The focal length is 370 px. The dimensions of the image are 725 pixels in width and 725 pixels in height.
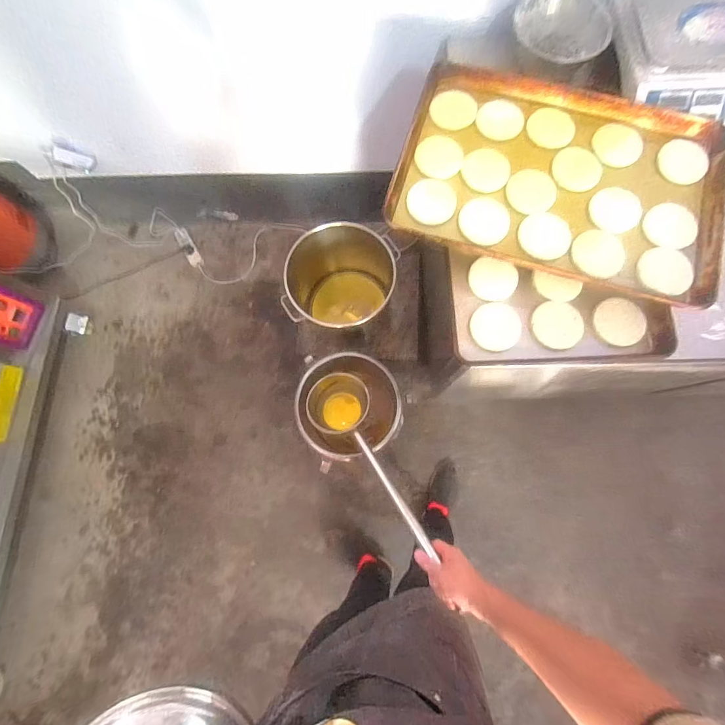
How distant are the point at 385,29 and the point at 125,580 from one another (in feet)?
6.425

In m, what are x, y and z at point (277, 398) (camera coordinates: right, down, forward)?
(-0.332, 0.140, 1.481)

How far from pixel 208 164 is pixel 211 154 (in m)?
0.048

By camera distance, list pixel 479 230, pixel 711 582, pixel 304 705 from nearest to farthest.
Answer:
1. pixel 304 705
2. pixel 479 230
3. pixel 711 582

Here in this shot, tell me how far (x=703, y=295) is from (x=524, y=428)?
826mm

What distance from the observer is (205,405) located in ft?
4.996

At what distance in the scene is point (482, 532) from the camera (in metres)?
1.376

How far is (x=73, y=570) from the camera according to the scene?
149.2 centimetres

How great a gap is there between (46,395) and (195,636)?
3.466 feet

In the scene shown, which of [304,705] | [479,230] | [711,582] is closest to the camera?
[304,705]

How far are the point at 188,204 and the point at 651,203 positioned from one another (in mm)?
1636

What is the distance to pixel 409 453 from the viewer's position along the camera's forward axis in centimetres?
145.6

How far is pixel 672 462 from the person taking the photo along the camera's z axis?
1.354 meters

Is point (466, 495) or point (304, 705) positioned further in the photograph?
point (466, 495)

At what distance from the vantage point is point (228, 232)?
5.471 ft

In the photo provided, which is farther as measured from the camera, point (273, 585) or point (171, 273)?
point (171, 273)

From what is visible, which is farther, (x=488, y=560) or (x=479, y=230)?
(x=488, y=560)

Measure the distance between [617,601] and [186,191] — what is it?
2.311 m

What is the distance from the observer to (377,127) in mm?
1115

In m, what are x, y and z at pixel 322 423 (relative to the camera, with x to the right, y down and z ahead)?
(-0.103, 0.158, 0.976)

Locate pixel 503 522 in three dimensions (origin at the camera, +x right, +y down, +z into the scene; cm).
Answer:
(52.8, 59.5, 136.4)

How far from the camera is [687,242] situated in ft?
2.214

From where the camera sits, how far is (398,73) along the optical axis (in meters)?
0.997
